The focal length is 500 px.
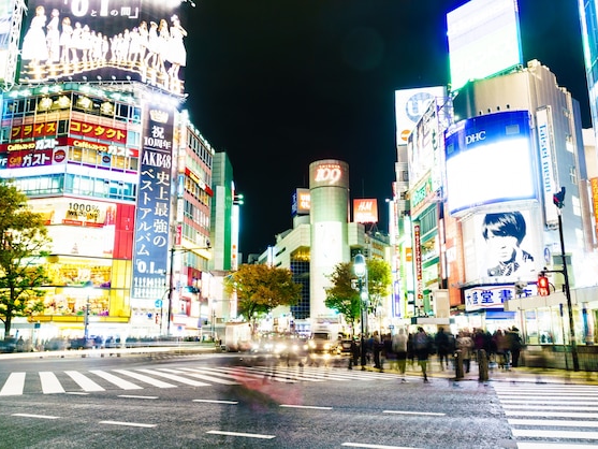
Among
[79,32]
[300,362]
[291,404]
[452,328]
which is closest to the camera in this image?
[291,404]

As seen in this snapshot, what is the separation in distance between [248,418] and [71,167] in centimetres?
5900

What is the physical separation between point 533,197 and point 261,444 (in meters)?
44.3

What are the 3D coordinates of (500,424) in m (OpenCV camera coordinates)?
(3.35, 3.32, 8.28)

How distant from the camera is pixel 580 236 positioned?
49.1 meters

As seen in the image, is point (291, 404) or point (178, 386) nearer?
point (291, 404)

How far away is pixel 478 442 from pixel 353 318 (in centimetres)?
6657

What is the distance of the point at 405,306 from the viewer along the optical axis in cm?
7207

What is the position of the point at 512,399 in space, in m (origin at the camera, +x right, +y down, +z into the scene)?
(5.07, 4.14, 11.85)

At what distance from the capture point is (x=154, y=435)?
7.37 m

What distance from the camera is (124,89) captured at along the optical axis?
67.0 metres

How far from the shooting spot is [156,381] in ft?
52.9

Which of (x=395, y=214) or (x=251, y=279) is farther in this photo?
(x=395, y=214)

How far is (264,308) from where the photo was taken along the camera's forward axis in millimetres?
65392

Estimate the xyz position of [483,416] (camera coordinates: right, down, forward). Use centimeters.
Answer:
(340, 353, 920)

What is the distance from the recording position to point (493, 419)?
8844 millimetres

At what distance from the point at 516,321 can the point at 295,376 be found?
33154 millimetres

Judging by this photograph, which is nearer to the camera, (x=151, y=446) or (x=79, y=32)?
(x=151, y=446)

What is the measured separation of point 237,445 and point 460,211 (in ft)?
152

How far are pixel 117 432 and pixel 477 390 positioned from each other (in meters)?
10.1

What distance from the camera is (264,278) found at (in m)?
64.0

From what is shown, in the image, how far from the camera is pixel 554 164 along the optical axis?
46.2 metres

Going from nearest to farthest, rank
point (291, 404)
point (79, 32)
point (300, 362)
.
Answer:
point (291, 404)
point (300, 362)
point (79, 32)
